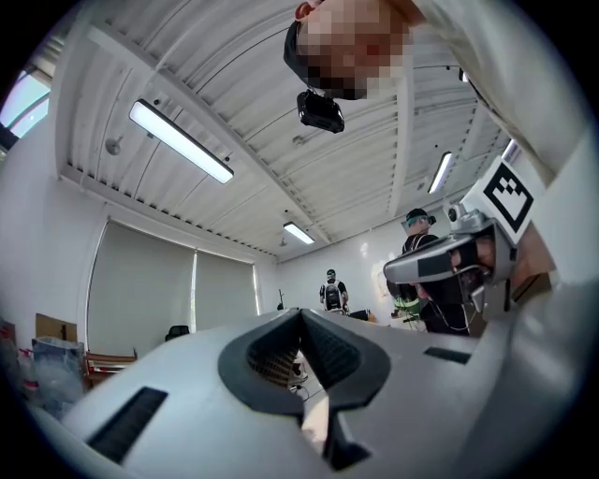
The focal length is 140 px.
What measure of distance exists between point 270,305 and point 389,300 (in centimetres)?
329.6

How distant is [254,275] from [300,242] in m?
1.719

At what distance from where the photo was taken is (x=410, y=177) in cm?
246.2

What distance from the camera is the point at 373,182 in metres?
2.497

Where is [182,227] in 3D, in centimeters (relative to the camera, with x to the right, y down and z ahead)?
(-223.7, -21.6, 226.8)

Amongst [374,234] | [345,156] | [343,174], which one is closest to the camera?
[345,156]

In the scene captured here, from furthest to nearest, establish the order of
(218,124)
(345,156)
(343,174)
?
(343,174), (345,156), (218,124)

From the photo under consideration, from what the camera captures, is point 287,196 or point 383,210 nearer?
point 287,196

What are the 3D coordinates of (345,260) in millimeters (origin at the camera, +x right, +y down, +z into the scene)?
(1378, 643, 4059)

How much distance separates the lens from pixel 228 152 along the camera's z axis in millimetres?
1465

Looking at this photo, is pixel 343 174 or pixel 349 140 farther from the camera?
pixel 343 174

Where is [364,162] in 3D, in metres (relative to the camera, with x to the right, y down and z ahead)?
(1.053, -1.244, 2.008)

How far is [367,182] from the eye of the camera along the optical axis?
2.467 m

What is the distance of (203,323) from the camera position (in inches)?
85.92

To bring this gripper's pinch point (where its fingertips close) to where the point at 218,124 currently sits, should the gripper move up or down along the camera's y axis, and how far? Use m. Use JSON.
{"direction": "up", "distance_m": 1.139}

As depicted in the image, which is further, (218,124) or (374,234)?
(374,234)

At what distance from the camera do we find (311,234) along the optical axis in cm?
390.8

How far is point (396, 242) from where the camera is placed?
359.3 cm

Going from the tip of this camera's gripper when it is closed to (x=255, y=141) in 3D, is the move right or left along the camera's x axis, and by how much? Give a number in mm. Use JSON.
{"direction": "left", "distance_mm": 521}

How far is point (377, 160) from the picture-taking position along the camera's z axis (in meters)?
1.996

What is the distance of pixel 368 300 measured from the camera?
3421mm

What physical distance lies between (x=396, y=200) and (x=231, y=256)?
4.287 metres

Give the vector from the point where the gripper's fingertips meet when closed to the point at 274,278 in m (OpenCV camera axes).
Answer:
(-0.829, 1.256, 4.450)

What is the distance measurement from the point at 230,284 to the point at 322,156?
3.301m

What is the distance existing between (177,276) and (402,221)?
18.799ft

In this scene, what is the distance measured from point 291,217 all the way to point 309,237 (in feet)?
1.991

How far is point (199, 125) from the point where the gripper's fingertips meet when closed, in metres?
1.901
